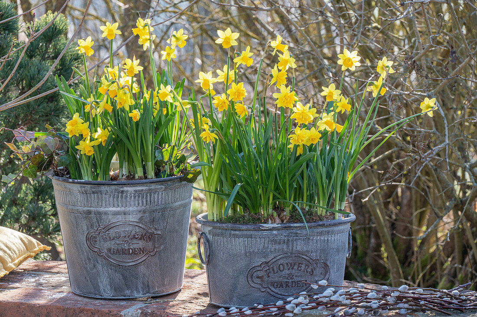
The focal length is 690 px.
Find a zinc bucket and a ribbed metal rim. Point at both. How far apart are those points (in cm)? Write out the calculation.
Zinc bucket: at (271, 259), depth ≈ 110.1 cm
Ribbed metal rim: at (272, 227), depth ≈ 109.2 cm
Gap across the image ≈ 5.3 cm
Depth gap = 110.1 − 109.2 = 0.9 cm
Distance = √(gap across the image² + depth gap²) = √(5.3² + 0.9²) = 5.4 cm
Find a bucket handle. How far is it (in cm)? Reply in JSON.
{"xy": [205, 248], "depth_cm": 114.1}
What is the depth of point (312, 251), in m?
1.109
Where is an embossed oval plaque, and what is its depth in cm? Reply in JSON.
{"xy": [287, 274], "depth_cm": 110.9}
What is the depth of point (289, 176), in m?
1.121
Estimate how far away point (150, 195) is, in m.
1.159
